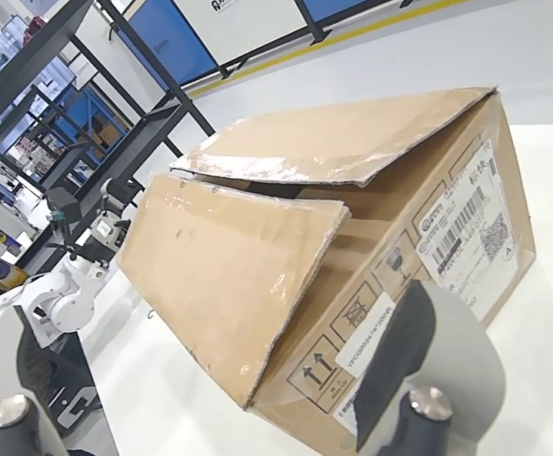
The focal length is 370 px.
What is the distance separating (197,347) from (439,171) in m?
0.188

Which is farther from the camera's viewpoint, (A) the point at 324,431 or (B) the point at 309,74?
(B) the point at 309,74

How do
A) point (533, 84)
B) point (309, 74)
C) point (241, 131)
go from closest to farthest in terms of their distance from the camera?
point (241, 131) < point (533, 84) < point (309, 74)

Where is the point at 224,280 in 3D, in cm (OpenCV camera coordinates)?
(-3.5, 3.9, 25.1)

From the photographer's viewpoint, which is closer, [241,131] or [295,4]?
[241,131]

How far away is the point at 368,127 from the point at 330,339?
15.2 cm

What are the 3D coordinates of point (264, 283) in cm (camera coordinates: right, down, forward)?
(-0.7, 3.5, 21.9)

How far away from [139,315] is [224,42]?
3.716 metres

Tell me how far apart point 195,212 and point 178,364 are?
0.853ft

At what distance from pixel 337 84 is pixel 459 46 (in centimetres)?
70.2

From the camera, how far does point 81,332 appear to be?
0.691 m

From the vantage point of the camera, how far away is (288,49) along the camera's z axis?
11.475 ft

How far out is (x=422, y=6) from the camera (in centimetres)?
244.2

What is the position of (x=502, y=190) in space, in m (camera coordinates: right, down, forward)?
(0.156, -0.024, 0.276)

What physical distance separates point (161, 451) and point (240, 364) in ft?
0.931

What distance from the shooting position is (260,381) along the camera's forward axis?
198 millimetres

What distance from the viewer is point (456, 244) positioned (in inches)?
10.29

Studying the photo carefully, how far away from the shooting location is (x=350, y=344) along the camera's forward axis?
0.224 metres

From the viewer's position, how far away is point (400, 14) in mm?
2555

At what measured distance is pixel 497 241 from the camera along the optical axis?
0.949ft

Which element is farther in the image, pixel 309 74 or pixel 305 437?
pixel 309 74

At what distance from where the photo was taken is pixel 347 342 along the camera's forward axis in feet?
0.726

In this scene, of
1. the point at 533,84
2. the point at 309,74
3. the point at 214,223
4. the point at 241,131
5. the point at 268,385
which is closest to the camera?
the point at 268,385
